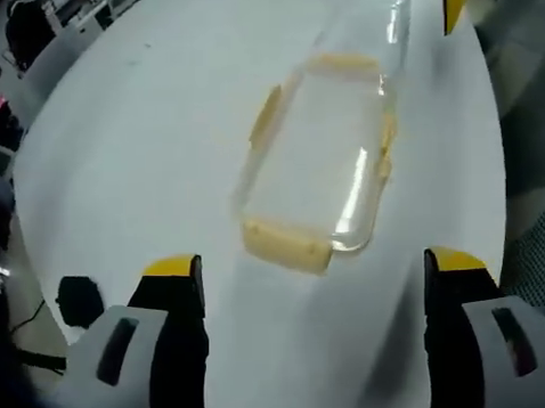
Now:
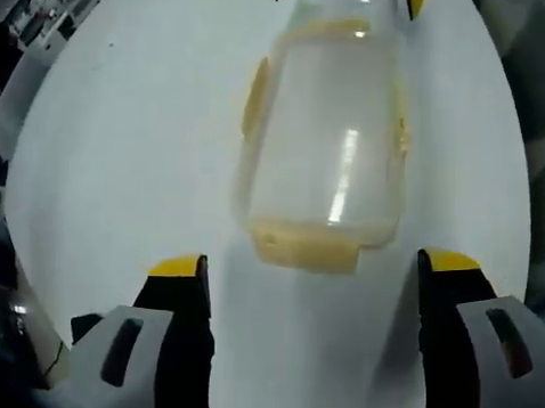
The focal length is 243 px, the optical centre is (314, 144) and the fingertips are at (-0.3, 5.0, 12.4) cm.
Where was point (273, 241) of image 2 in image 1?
[257, 232]
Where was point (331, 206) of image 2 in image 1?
[315, 215]
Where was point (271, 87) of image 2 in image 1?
[282, 108]
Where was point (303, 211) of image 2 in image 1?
[291, 216]
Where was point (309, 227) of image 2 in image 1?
[293, 228]
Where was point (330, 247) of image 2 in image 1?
[307, 248]
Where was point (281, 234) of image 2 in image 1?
[266, 228]
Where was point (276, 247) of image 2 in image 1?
[260, 240]
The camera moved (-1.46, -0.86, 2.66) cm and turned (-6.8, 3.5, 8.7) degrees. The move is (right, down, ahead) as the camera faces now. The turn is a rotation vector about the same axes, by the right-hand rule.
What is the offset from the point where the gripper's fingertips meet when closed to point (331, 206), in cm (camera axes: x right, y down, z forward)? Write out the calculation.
Same point in image 1: (315, 215)
Lens distortion: small
Corrected for the turn = (315, 215) rotated by (6.8, -3.5, -8.7) degrees = (309, 185)
Parallax in x = 309 - 331 = -22 px
Pixels from centre = 309 - 314 = -5 px
Depth = (focal length * move right - pixels from centre * move ahead) / parallax = (243 * (-1.46) - (-5) * 2.66) / (-22) = (-354.78 - (-13.3)) / (-22) = -341.48 / (-22) = 15.5 cm
Right of the camera = (x - centre x) * depth / focal length = (331 - 314) * 15.5 / 243 = 1.1 cm
Down from the camera = (y - centre y) * depth / focal length = (206 - 144) * 15.5 / 243 = 4.0 cm
Offset = (right, down, depth) - fingertips = (1.1, 4.0, 15.5) - (-0.3, 5.0, 12.4) = (1.4, -1.0, 3.1) cm
Is that point where the fingertips would close? no
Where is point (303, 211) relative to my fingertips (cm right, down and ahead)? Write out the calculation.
Same point in image 1: (291, 216)
Lens distortion: small
Corrected for the turn = (291, 216) rotated by (6.8, -3.5, -8.7) degrees = (286, 190)
Parallax in y = 190 - 211 = -21 px
Pixels from centre = 190 - 144 = 46 px
Depth = (focal length * move down - pixels from centre * move ahead) / parallax = (243 * (-0.86) - 46 * 2.66) / (-21) = (-208.98 - 122.36) / (-21) = -331.34 / (-21) = 15.8 cm
Right of the camera = (x - centre x) * depth / focal length = (303 - 314) * 15.8 / 243 = -0.7 cm
Down from the camera = (y - centre y) * depth / focal length = (211 - 144) * 15.8 / 243 = 4.4 cm
Offset = (right, down, depth) - fingertips = (-0.7, 4.4, 15.8) - (-0.3, 5.0, 12.4) = (-0.4, -0.6, 3.4) cm
Is that point where the fingertips would close? no
